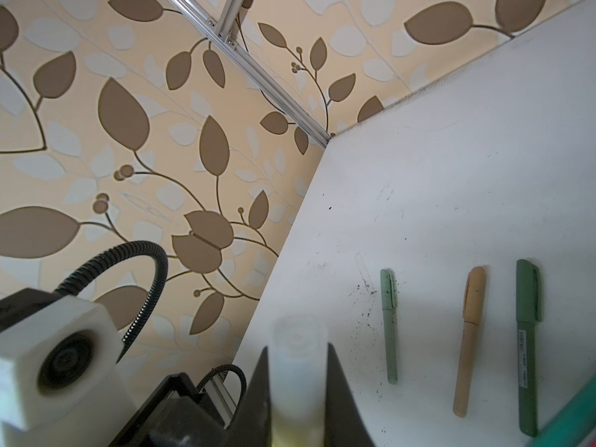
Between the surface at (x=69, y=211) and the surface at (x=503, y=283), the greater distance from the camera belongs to the surface at (x=69, y=211).
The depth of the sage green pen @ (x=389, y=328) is 12.9 inches.
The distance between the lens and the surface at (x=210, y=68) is 26.1 inches.
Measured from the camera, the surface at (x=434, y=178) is 15.8 inches away.
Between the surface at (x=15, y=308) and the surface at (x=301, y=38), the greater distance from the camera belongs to the surface at (x=301, y=38).
